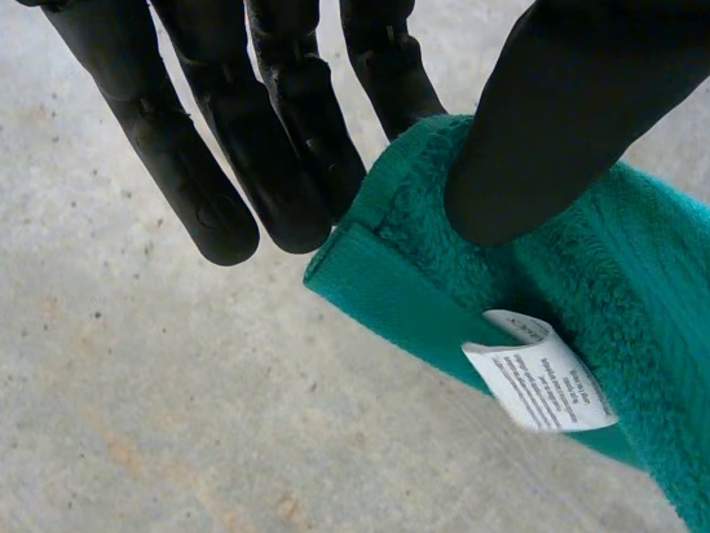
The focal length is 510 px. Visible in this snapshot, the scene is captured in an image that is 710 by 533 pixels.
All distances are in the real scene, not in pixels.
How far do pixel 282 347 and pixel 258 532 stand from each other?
21.5cm

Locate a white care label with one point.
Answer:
[539,370]

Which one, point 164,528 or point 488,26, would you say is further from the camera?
point 488,26

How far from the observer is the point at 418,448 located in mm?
633

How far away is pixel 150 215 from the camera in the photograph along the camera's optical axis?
26.78 inches

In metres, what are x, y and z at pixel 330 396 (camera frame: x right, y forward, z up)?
(-0.031, 0.640, -0.163)

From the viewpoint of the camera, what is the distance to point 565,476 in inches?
25.19

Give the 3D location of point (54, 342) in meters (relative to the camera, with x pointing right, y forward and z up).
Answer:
(-0.372, 0.628, -0.094)

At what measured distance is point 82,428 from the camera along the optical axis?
60.5 centimetres

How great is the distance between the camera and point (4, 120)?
27.54 inches

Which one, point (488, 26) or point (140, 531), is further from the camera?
point (488, 26)

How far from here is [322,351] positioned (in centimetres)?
65.3

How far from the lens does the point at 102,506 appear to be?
1.919 ft

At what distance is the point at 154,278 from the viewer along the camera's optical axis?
2.161 ft

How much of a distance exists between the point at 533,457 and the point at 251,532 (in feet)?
1.168

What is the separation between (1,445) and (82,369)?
117 mm

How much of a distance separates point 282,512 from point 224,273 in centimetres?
30.2
